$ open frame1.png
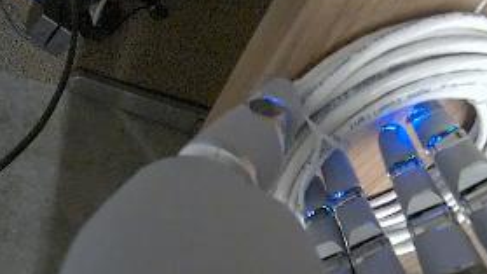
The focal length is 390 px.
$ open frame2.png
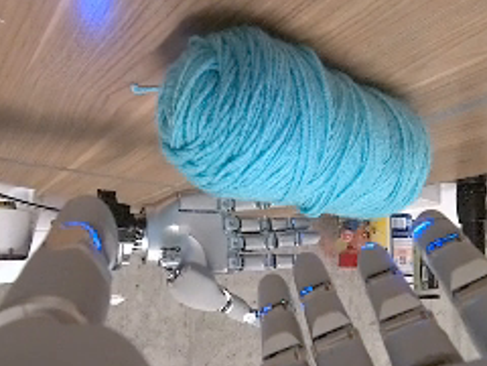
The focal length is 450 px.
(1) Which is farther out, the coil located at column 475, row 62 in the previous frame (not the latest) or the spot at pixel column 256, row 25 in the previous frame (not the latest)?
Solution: spot at pixel column 256, row 25 in the previous frame (not the latest)
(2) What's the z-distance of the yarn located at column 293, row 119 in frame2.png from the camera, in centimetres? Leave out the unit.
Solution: 30.7
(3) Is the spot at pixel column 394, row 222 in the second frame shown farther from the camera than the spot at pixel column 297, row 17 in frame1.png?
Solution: yep
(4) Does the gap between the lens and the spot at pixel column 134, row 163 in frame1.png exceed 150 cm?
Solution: nope
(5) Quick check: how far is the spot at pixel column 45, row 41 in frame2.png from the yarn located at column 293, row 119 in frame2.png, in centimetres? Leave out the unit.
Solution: 19.1
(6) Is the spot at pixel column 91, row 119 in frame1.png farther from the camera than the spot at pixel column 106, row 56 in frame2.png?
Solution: yep
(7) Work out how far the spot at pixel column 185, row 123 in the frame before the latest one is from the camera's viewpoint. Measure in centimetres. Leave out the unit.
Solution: 128.2
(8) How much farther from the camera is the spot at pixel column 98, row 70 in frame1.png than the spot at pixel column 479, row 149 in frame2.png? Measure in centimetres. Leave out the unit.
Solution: 63.4
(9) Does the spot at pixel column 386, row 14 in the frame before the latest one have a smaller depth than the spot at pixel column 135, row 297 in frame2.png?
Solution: yep
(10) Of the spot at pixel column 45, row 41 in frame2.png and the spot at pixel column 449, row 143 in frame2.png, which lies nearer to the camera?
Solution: spot at pixel column 45, row 41 in frame2.png
